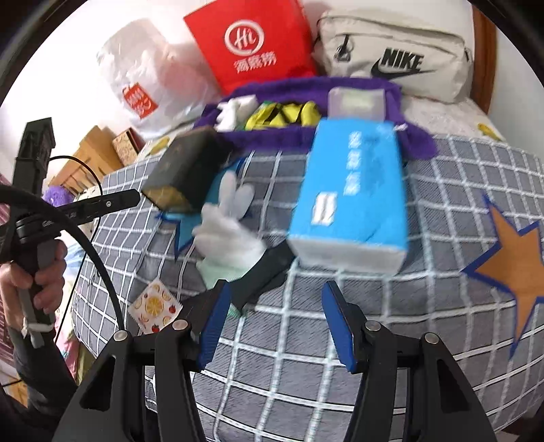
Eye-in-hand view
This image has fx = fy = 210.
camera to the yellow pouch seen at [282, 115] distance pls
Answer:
11.6 in
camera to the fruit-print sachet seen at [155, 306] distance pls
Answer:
8.1 in
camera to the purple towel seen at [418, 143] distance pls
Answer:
8.0 in
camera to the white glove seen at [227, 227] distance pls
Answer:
7.6 in
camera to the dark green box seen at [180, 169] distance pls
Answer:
9.2 in
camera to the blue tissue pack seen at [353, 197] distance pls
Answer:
5.8 in
